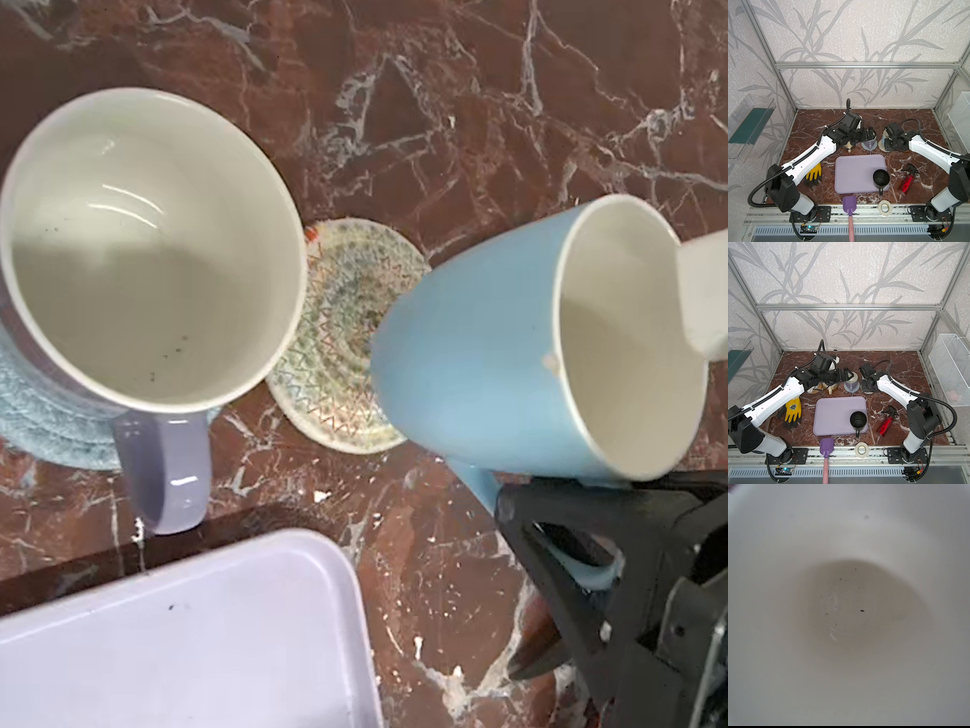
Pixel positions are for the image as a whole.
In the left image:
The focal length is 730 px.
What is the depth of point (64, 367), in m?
0.192
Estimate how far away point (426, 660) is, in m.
0.367
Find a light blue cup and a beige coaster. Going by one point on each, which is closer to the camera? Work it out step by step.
Light blue cup: pixel (479, 352), depth ~ 22.6 cm
Beige coaster: pixel (349, 309), depth ~ 34.8 cm
Compare the depths: 22.6 < 34.8
Answer: light blue cup
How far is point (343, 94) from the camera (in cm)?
36.1
